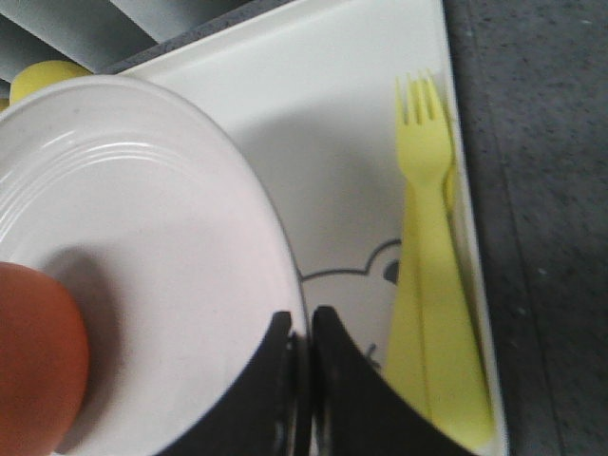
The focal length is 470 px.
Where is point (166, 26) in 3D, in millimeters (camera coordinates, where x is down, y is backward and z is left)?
(-141, -348, 99)

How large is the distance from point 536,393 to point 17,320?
17.9cm

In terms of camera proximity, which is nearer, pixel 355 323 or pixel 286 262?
pixel 286 262

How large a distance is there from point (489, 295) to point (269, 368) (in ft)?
0.46

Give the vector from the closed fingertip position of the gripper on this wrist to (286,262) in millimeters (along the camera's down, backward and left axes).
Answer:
(-19, -15, 7)

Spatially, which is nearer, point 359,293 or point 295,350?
point 295,350

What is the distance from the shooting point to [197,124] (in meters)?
0.15

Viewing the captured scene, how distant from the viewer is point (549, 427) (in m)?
0.17

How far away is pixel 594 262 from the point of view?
182mm

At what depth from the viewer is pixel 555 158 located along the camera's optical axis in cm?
20.0

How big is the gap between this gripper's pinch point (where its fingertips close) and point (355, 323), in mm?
103

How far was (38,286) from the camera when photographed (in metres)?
0.15

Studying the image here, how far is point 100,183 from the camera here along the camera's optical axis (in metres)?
0.17

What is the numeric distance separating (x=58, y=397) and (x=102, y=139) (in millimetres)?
87

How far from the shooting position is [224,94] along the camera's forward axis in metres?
0.31

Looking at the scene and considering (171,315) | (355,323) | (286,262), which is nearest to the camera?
(286,262)

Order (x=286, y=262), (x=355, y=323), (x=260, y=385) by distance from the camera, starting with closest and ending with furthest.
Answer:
1. (x=260, y=385)
2. (x=286, y=262)
3. (x=355, y=323)

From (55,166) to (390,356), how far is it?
154 millimetres

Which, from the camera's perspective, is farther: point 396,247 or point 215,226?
point 396,247

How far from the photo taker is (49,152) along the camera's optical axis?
0.18m

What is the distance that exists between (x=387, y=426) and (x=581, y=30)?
217 mm

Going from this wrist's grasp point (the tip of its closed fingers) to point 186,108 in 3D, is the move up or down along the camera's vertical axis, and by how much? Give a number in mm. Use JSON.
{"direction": "up", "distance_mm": 67}

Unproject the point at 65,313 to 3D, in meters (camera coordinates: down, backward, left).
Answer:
(0.032, -0.154, 0.077)

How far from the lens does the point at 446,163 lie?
0.683ft

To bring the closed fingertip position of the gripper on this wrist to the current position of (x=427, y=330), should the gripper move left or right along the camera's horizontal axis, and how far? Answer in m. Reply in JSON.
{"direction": "right", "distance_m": 0.049}

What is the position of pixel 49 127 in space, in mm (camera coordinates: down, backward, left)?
(-33, -173, 92)

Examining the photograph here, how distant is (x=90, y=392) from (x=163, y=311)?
0.127 feet
